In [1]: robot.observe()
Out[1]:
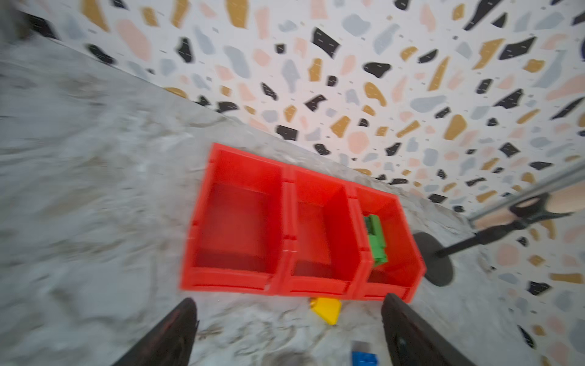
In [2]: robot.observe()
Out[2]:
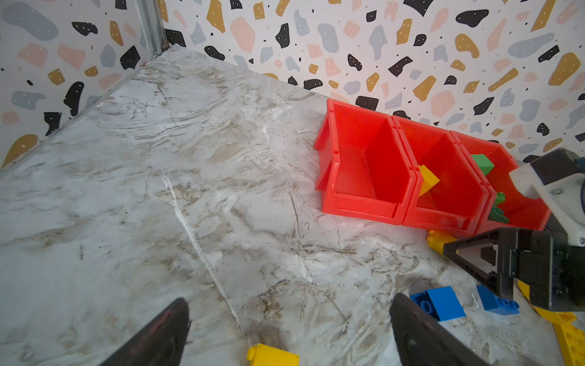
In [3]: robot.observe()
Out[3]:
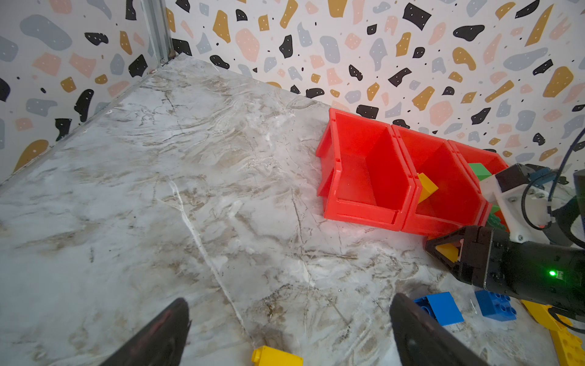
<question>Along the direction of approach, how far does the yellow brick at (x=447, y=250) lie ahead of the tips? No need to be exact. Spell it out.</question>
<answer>One hundred eighty millimetres</answer>
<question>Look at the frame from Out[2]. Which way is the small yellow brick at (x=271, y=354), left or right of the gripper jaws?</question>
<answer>Left</answer>
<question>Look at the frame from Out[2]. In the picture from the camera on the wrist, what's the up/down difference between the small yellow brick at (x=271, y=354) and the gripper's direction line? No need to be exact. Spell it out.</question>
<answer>Down by one hundred eight millimetres</answer>
